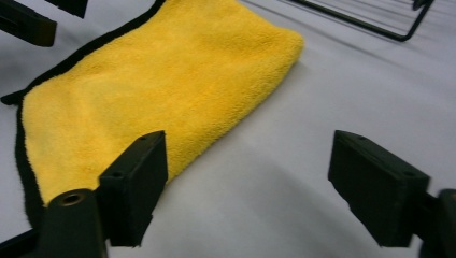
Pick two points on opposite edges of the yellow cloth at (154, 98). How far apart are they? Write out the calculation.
Actual span ≈ 19.6 cm
Opposite edges: (36, 177), (269, 23)
Span in pixels = √((269 - 36)² + (177 - 23)²) = 279 px
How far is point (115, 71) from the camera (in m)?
0.193
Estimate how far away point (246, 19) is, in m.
0.186
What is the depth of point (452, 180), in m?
0.124
